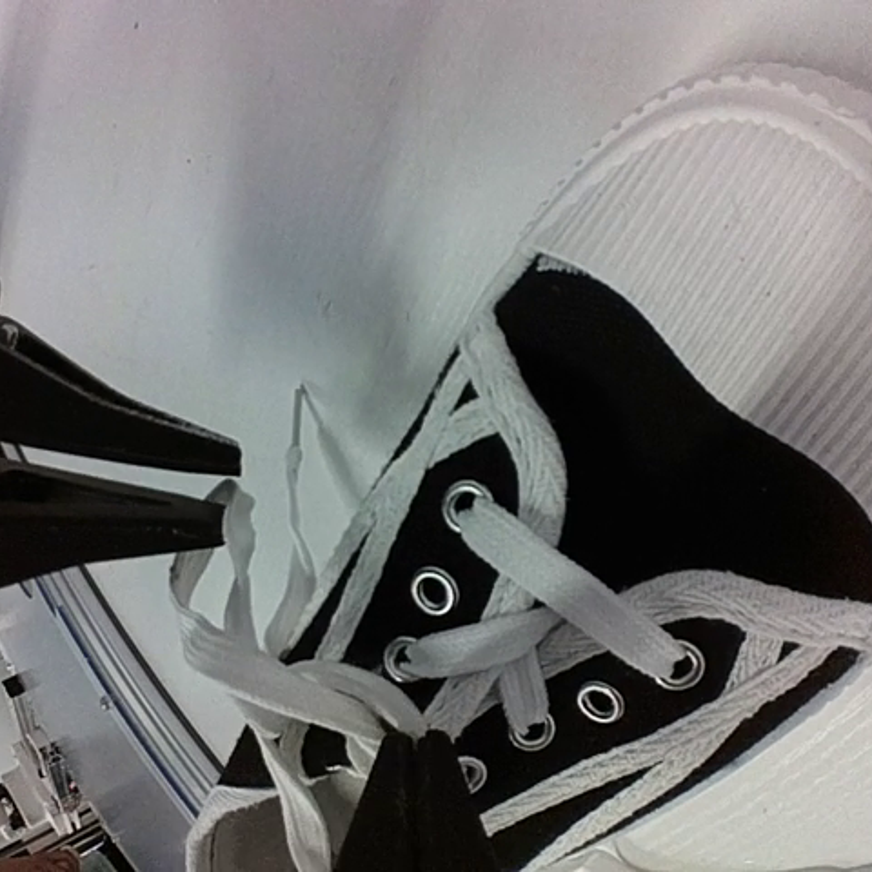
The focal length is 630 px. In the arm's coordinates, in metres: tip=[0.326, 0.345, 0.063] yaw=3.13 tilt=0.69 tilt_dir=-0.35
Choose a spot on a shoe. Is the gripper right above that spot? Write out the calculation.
Shoe: pixel (669, 500)
Spot straight below the gripper: (472, 715)
Gap right in the image ≈ 0.026 m
Gap up in the image ≈ 0.043 m
Image right, in the arm's axes = (cos(yaw), sin(yaw)) = (cos(3.13), sin(3.13)) = (-1.000, 0.012)
Image up, in the arm's axes = (-sin(yaw), cos(yaw)) = (-0.012, -1.000)
Move = gap right · image right + gap up · image up = 0.026 · (-1.000, 0.012) + 0.043 · (-0.012, -1.000) = (-0.027, -0.043) m
New position = tip + move = (0.326, 0.345) + (-0.027, -0.043) = (0.299, 0.302) m
Length of the move = √((-0.027)² + (-0.043)²) = 0.051 m
Lined up (within 0.02 m)? 0.051 ≥ 0.02, so no
